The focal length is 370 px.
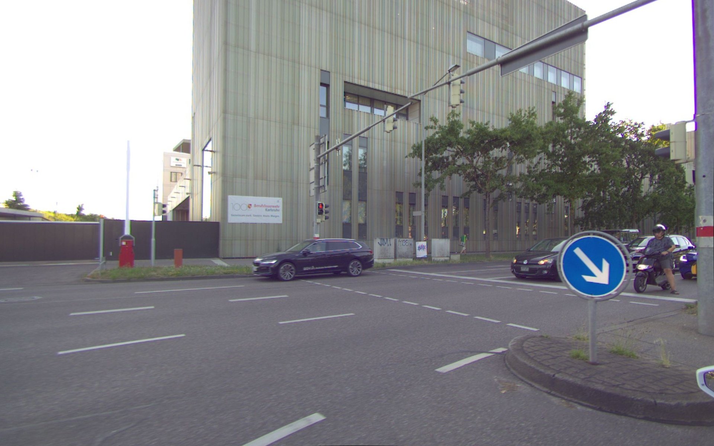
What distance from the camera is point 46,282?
12.3 meters

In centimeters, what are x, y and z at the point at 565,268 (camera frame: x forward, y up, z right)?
(393, -44, 221)

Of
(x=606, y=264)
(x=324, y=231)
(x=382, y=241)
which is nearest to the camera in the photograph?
(x=606, y=264)

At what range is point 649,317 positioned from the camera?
608 centimetres

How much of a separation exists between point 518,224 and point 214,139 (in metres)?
28.9

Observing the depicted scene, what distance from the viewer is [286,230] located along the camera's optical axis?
24264 millimetres

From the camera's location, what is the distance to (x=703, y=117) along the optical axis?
215 inches

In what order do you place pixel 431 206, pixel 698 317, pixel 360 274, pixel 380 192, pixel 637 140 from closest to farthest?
pixel 698 317 → pixel 360 274 → pixel 380 192 → pixel 431 206 → pixel 637 140

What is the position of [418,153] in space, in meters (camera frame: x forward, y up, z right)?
(24.43, 4.63, 3.91)

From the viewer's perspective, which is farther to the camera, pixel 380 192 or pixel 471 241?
pixel 471 241

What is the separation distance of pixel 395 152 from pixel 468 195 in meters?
8.57

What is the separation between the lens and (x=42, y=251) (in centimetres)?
1832

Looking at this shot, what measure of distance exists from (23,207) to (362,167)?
71.2 metres

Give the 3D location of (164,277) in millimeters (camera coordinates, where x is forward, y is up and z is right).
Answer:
(13478, -1821, -7194)

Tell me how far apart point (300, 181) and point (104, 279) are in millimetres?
13794

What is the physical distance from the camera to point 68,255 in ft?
61.9

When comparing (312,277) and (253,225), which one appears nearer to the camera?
(312,277)

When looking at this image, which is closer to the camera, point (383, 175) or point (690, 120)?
point (690, 120)

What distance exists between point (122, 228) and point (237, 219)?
283 inches

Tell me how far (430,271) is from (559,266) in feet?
37.7

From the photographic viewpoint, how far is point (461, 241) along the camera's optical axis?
92.8ft

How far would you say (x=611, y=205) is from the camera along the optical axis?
32.2 meters

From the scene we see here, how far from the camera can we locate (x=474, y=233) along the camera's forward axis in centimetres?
3340
